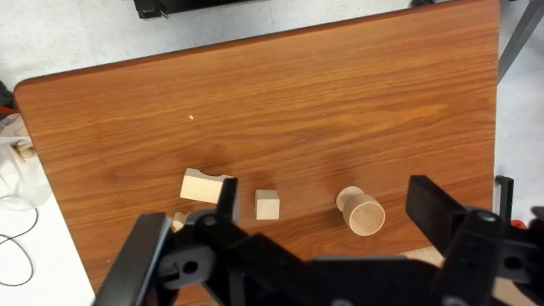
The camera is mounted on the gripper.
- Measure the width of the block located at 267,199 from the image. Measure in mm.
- 30 mm
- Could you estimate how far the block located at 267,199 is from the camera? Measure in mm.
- 390 mm
